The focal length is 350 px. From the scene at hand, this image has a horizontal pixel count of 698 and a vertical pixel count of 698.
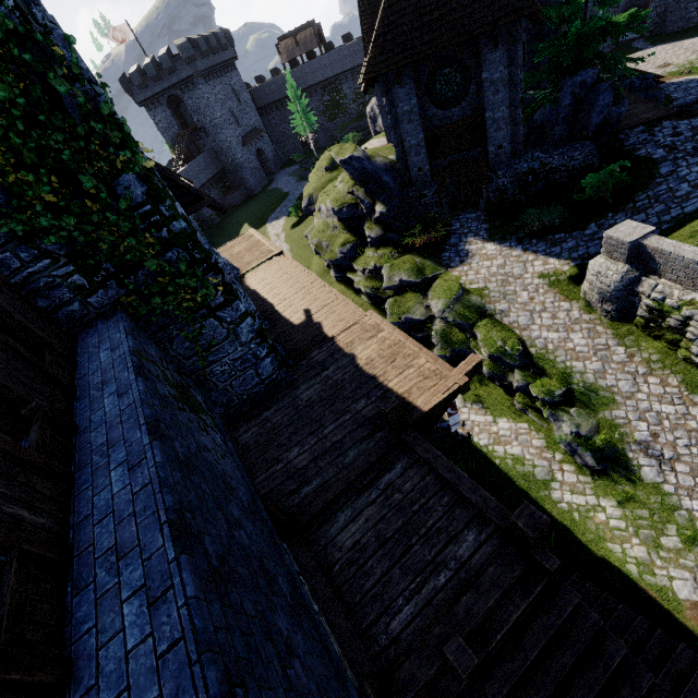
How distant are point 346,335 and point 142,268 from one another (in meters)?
5.44

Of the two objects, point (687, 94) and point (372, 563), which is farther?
point (687, 94)

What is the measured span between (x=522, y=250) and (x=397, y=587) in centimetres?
1511

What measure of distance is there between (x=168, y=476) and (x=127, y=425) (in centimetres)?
112

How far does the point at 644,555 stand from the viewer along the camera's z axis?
926 cm

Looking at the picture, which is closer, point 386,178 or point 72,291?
point 72,291

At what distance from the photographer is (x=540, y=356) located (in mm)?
13031

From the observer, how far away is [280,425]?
344 inches

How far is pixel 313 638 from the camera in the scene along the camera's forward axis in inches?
154

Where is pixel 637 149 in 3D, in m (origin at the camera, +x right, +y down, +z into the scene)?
(12.61, -8.70, 15.25)

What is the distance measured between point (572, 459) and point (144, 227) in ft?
44.4

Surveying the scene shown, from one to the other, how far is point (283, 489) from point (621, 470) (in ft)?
33.4

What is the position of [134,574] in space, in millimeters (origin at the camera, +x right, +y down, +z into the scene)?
(-1692, 1778, 2756)

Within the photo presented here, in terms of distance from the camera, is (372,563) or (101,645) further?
(372,563)

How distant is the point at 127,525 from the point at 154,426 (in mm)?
1223

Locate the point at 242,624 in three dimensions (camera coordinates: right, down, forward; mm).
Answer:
(-859, 2225, 2820)

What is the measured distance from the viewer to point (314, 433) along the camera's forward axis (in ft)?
26.9

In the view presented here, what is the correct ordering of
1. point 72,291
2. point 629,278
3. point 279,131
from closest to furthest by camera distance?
point 72,291
point 629,278
point 279,131

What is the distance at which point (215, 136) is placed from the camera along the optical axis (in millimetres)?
46156

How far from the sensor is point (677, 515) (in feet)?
31.1

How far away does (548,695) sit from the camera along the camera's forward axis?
448 cm

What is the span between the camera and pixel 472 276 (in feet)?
53.0

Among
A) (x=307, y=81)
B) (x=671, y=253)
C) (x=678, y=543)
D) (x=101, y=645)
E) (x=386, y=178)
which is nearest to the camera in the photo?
(x=101, y=645)
